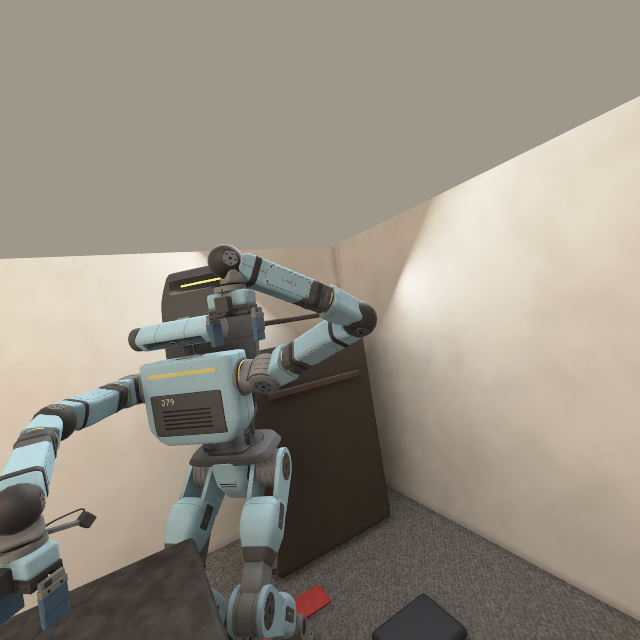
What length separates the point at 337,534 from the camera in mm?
1956

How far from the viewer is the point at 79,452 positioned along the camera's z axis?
1810 millimetres

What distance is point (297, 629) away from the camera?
133.9 cm

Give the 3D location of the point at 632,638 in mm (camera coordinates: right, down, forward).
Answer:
(1154, 1176, 1236)

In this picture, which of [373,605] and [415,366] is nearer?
[373,605]

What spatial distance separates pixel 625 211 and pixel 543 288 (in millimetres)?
371

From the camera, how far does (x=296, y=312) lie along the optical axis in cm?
251.4

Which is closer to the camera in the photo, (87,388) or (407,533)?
(87,388)

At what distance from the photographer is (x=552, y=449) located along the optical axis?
4.851 ft

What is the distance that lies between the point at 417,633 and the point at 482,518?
2.435 ft

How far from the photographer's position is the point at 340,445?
6.588 ft

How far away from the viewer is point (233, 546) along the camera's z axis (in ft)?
6.97

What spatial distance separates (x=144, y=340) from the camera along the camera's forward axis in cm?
117.1

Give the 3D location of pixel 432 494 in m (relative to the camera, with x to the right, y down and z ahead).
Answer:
(0.724, 1.123, 2.153)

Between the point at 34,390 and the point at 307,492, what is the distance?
1541mm

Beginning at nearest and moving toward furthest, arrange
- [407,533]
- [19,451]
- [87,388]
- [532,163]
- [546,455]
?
[19,451] → [532,163] → [546,455] → [87,388] → [407,533]

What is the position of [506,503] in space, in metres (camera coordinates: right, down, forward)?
(0.952, 0.937, 1.709)

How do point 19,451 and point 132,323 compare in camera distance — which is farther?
point 132,323

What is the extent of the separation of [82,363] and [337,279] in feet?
5.86

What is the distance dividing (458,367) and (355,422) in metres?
0.70

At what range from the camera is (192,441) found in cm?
118.5

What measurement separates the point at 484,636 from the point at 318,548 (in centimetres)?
86.9

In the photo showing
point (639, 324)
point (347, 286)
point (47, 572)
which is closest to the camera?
point (47, 572)
